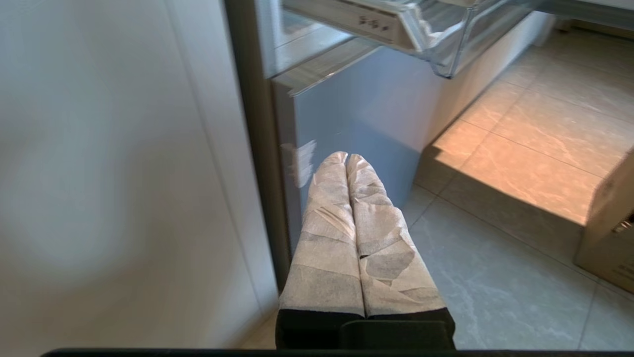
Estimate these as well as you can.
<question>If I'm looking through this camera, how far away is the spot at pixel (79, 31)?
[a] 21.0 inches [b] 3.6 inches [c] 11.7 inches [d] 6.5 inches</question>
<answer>[c]</answer>
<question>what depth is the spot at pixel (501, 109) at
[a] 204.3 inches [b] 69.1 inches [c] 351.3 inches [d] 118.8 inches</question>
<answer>[b]</answer>
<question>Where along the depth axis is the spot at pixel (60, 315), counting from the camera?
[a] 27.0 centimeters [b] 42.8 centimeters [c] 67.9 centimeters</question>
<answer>[b]</answer>
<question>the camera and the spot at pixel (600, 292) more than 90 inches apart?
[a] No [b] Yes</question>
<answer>[a]</answer>
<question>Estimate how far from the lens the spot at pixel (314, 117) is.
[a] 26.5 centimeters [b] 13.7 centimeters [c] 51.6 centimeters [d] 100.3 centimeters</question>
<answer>[c]</answer>
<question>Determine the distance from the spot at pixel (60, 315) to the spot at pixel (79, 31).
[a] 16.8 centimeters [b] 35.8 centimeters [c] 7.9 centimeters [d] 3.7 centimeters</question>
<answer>[b]</answer>
